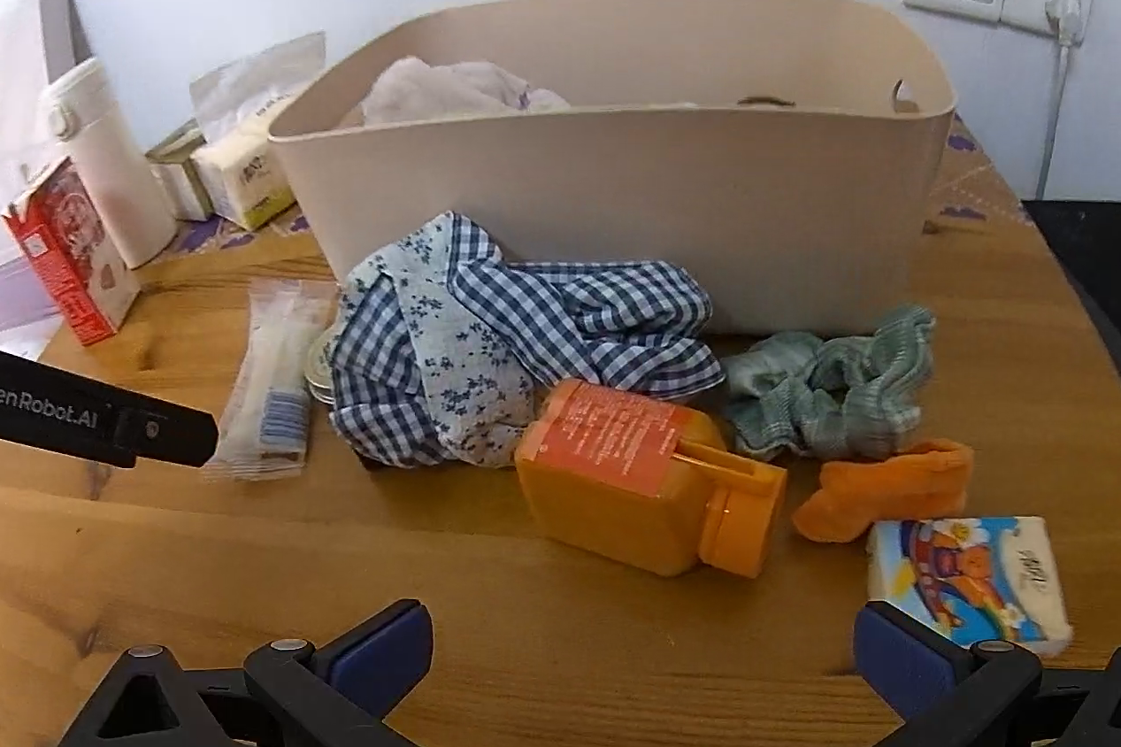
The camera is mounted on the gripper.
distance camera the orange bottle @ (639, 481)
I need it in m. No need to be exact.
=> Around 0.19 metres.
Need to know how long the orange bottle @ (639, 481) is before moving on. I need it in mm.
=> That's around 78 millimetres.
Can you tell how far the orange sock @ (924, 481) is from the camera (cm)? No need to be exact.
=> The depth is 19 centimetres.
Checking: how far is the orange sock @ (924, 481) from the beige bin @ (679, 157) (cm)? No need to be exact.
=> I get 13 centimetres.
